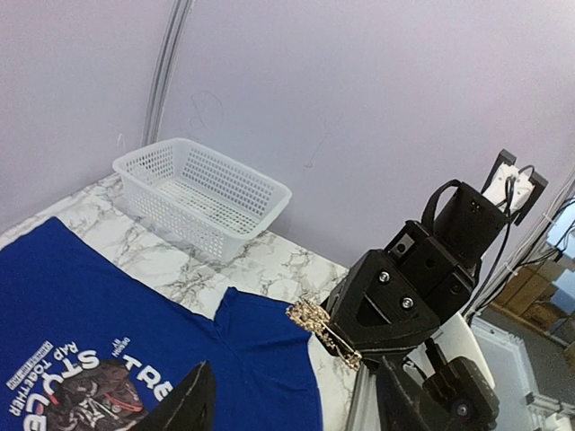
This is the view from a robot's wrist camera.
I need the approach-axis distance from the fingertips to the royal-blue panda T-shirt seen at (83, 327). Around 19.5 cm forward.
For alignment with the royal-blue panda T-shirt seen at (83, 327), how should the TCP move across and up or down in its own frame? The in-plane displacement from the gripper axis to the royal-blue panda T-shirt seen at (83, 327) amounts to 31.3 cm to the left and 20.4 cm down.
